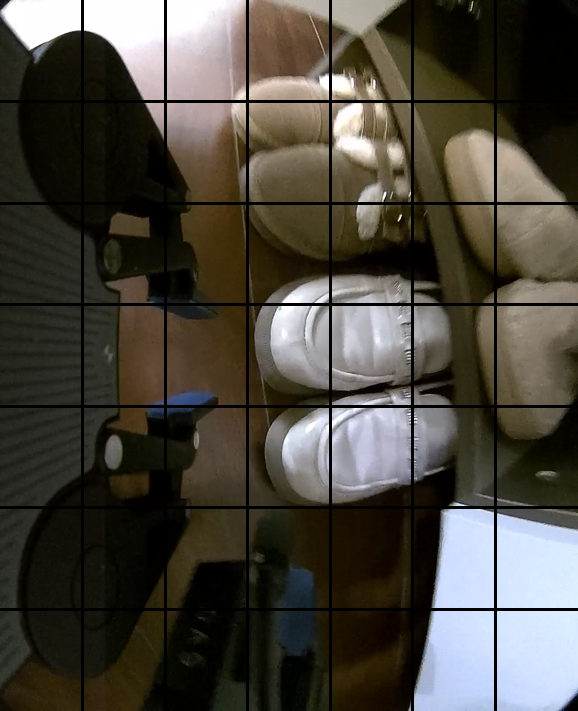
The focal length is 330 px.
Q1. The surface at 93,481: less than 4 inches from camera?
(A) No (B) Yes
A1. B

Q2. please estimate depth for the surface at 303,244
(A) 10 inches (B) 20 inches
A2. A

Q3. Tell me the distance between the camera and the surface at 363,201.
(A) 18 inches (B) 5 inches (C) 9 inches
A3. C

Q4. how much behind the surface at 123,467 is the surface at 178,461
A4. 1 inch

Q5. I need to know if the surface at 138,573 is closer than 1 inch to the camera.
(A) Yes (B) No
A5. B

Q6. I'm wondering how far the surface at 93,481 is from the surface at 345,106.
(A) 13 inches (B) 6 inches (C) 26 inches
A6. A

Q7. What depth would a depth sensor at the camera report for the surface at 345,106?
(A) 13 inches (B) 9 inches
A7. B

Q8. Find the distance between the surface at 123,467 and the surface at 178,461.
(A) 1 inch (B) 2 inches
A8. A

